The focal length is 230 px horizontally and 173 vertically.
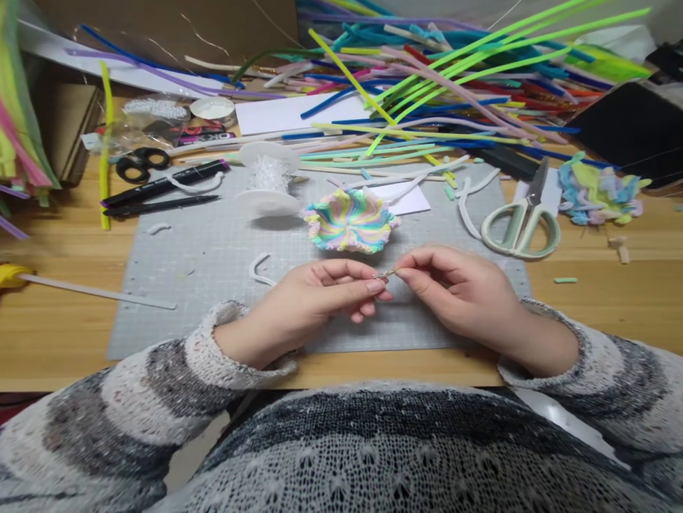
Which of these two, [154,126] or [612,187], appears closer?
[612,187]

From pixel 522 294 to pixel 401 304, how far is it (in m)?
0.138

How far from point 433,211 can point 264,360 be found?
27.1 cm

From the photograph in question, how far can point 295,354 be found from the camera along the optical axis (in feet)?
0.731

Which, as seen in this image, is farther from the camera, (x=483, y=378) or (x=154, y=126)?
(x=154, y=126)

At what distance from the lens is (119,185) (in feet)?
0.938

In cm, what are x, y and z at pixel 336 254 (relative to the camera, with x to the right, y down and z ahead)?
(-0.6, -0.3, 26.2)

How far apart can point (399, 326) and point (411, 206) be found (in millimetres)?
183

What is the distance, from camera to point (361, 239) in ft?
0.846

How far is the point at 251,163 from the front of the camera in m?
0.247

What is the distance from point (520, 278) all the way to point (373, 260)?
170 millimetres

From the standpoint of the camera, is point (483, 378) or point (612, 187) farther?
point (612, 187)

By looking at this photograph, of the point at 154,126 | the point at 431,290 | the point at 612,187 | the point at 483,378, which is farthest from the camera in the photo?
the point at 154,126

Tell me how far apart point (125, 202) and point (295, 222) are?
0.201m

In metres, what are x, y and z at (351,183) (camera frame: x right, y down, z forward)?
(0.012, -0.121, 0.286)

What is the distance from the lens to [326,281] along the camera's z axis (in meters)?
0.198

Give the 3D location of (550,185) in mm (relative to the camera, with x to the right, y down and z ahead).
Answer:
(272, -122, 290)

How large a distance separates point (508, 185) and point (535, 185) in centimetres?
3.2

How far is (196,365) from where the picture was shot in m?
0.157

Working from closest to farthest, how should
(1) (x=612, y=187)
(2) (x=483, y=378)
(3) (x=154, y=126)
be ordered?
(2) (x=483, y=378)
(1) (x=612, y=187)
(3) (x=154, y=126)

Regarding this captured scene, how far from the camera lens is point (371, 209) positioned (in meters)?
0.261

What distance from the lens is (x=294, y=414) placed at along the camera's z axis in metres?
0.159

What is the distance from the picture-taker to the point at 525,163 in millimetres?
282
